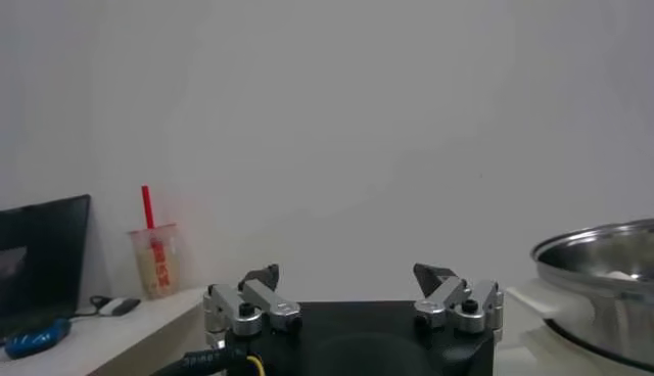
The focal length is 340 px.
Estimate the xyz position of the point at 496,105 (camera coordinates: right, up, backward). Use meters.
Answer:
(0.312, 0.161, -0.628)

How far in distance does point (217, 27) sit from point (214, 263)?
1.636 feet

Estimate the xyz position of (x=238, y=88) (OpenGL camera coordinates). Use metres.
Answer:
(-0.192, 0.214, -0.700)

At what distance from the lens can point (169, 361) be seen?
0.717 m

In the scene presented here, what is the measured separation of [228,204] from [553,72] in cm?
68.0

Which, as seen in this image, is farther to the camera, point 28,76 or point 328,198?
point 28,76

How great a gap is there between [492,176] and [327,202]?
31.9 cm

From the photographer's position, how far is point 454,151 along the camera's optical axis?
2.101 ft

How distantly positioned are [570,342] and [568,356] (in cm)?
1.4

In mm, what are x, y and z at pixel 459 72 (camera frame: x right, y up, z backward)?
(246, 227, -637)

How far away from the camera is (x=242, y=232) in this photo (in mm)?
703

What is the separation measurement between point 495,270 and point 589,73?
1.306 feet

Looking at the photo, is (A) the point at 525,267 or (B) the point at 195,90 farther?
(B) the point at 195,90

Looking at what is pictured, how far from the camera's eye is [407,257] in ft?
2.150

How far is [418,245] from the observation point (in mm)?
652

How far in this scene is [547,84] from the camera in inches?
24.20

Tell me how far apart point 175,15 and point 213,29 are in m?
0.093

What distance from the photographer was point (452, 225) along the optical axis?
643 mm

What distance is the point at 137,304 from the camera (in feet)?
2.011

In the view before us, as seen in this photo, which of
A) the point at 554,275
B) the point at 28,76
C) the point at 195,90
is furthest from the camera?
the point at 28,76

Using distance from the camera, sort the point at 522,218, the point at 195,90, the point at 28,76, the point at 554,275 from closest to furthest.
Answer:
1. the point at 554,275
2. the point at 522,218
3. the point at 195,90
4. the point at 28,76

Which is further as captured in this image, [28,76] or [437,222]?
[28,76]

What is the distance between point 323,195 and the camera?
67.8 cm
